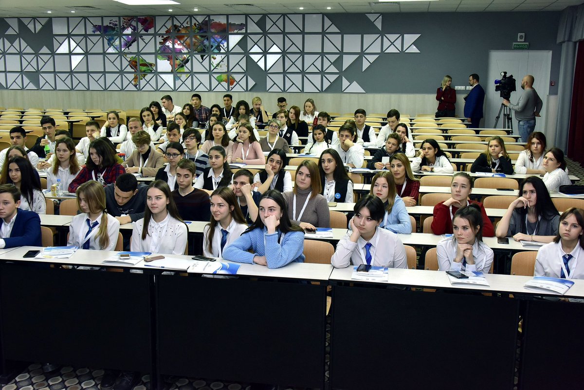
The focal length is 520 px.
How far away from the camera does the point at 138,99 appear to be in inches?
588

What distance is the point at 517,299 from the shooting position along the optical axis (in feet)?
9.08

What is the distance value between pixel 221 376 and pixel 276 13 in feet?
40.1

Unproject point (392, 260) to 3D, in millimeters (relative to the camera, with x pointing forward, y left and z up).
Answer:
(3572, -685, -445)

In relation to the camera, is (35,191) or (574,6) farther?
(574,6)

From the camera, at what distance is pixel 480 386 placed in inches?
112

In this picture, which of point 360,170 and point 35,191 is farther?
point 360,170

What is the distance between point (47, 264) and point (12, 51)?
14.1 m

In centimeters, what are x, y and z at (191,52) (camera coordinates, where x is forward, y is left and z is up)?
(1454, 279, 394)

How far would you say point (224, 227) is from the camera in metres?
3.88

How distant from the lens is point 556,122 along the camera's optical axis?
13047 mm

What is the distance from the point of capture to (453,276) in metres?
3.02

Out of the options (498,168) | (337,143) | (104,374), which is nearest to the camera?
(104,374)

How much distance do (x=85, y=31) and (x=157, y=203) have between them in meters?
13.0

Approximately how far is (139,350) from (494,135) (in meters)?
9.22

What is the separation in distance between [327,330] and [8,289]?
2114 millimetres

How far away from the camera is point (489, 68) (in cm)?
1345

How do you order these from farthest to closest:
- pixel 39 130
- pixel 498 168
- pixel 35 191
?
pixel 39 130, pixel 498 168, pixel 35 191

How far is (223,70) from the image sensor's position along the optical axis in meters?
14.5

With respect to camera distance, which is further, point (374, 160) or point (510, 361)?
point (374, 160)

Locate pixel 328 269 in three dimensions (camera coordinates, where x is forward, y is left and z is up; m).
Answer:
(3.21, -0.22, -0.45)

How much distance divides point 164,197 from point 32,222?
3.26 feet

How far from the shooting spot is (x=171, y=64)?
48.2ft
